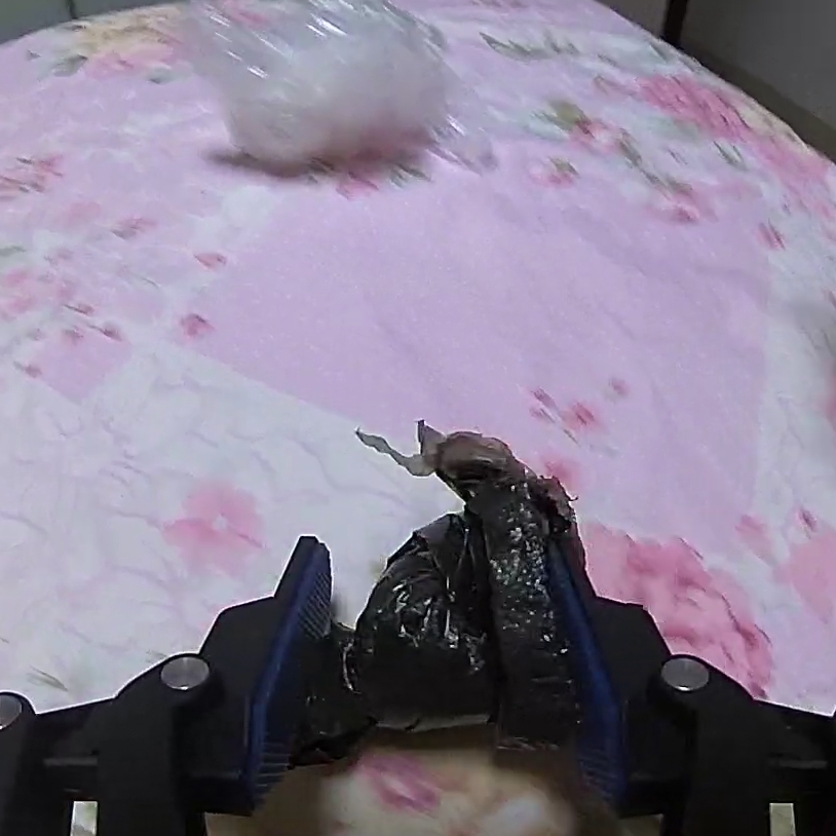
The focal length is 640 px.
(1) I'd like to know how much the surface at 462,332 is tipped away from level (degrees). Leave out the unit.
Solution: 0
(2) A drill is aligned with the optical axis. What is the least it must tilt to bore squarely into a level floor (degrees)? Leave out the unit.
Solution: 37
